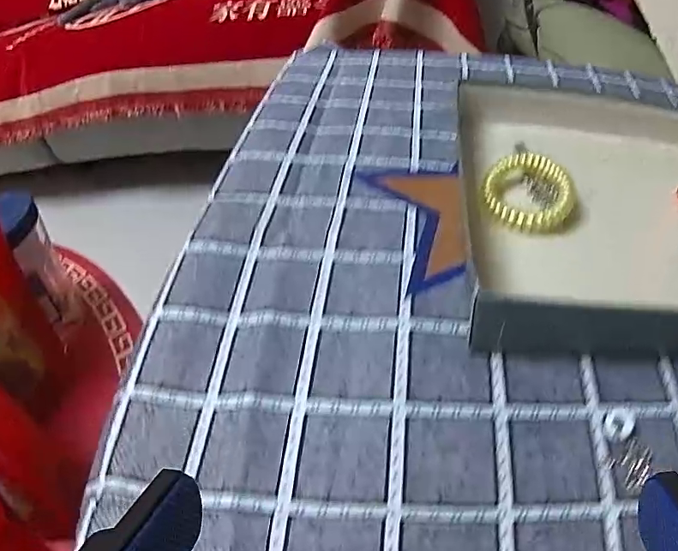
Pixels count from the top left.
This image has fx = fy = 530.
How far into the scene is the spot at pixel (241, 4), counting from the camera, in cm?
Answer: It's 95.8 cm away.
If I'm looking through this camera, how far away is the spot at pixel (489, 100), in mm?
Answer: It's roughly 340 mm from the lens.
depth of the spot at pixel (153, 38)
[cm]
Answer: Somewhere near 97.3 cm.
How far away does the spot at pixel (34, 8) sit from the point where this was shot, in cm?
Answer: The camera is 136.2 cm from the spot at pixel (34, 8).
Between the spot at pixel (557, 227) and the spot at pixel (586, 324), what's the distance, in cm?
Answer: I'd say 8.7 cm.
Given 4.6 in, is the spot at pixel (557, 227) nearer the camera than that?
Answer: No
